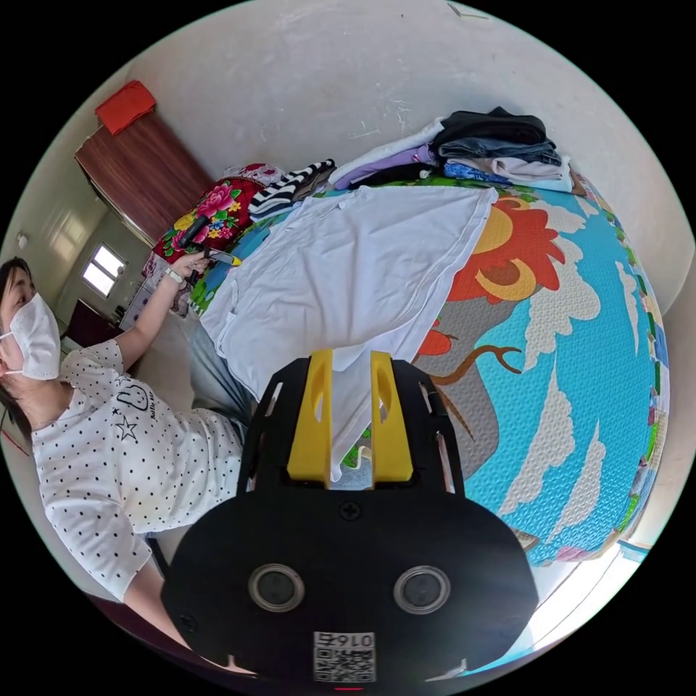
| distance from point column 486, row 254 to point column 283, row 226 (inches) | 31 |
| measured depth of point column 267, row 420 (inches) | 3 |
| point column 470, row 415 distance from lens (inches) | 8 |
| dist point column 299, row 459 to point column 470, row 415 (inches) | 8 |
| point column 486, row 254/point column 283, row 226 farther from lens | point column 283, row 226 |
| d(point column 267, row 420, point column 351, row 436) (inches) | 8 |
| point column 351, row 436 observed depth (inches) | 10 |
